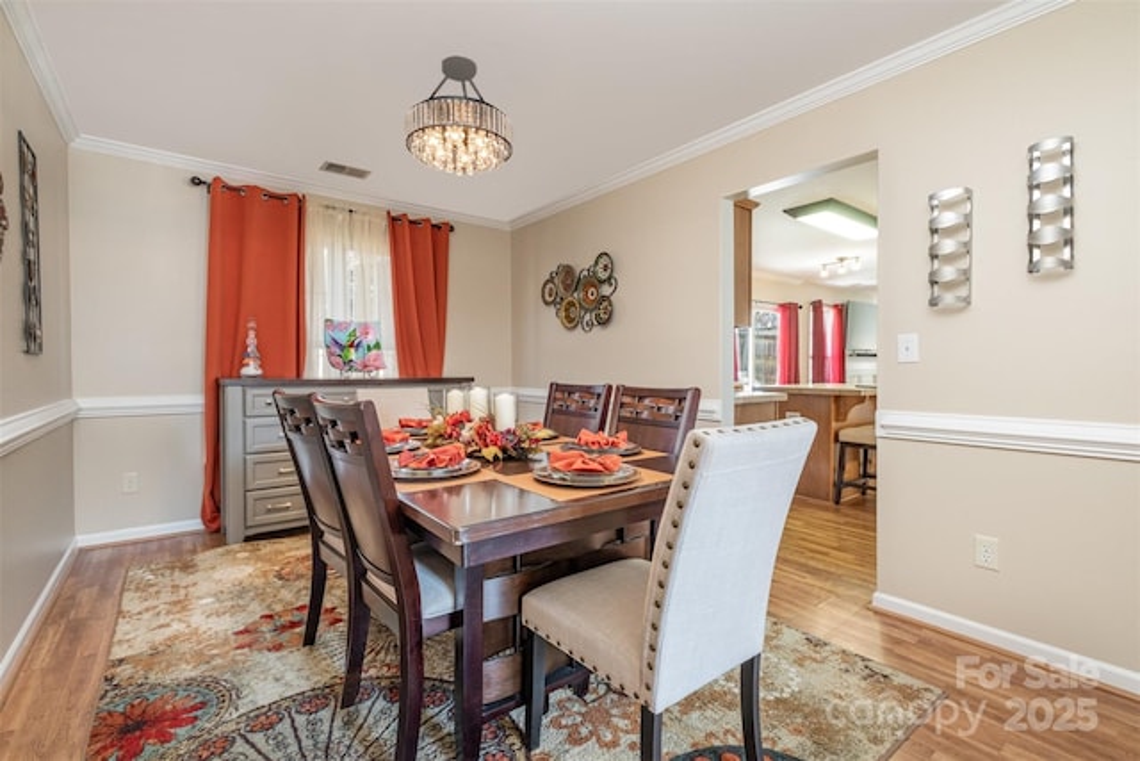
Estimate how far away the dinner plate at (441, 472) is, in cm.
151.8
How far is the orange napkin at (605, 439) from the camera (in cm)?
183.2
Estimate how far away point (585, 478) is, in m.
1.43
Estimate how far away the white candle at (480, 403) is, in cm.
203.3
